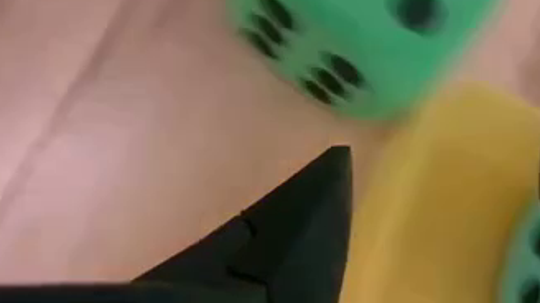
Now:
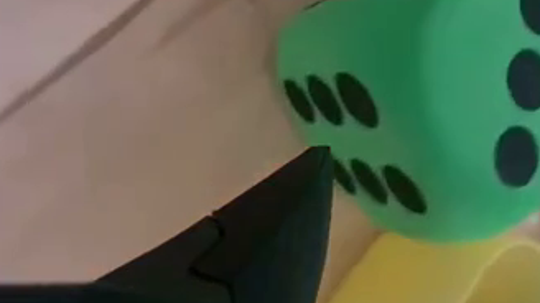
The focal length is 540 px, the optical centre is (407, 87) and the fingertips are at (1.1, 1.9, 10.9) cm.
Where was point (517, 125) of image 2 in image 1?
out of view
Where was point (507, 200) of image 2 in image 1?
[430, 47]
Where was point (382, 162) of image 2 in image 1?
[324, 55]
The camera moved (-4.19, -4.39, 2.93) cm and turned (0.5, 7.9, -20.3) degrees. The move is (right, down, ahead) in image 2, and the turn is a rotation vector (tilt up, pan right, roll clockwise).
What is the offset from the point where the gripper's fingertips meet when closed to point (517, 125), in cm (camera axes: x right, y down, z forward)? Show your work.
Match in image 1: out of view, so can't triangulate
Depth by eye ≈ 15.0 cm
Right of the camera = (x − centre x) × depth ÷ focal length = (517 − 407) × 15.0 ÷ 540 = 3.1 cm
Down from the camera = (y − centre y) × depth ÷ focal length = (125 − 87) × 15.0 ÷ 540 = 1.1 cm
From the fingertips = (right, down, depth) − fingertips = (3.1, 1.1, 15.0) − (1.1, 1.9, 10.9) = (2.0, -0.8, 4.1) cm
Between the fingers? no
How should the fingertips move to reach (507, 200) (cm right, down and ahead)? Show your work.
Match in image 1: (430, 47)
Lens distortion: small
With the camera's turn undone = (430, 47) rotated by (-0.5, -7.9, 20.3) degrees = (369, 49)
Shift in y = 49 − 200 = -151 px
Pixels from centre = 49 − 87 = -38 px
Depth = (focal length × move down − pixels from centre × move ahead) ÷ shift = (540 × (-4.39) − (-38) × 2.93) ÷ (-151) = (-2370.6 − (-111.34)) ÷ (-151) = -2259.26 ÷ (-151) = 15.0 cm
Right of the camera = (x − centre x) × depth ÷ focal length = (507 − 407) × 15.0 ÷ 540 = 2.8 cm
Down from the camera = (y − centre y) × depth ÷ focal length = (200 − 87) × 15.0 ÷ 540 = 3.1 cm
From the fingertips = (right, down, depth) − fingertips = (2.8, 3.1, 15.0) − (1.1, 1.9, 10.9) = (1.7, 1.2, 4.1) cm
Between the fingers? no
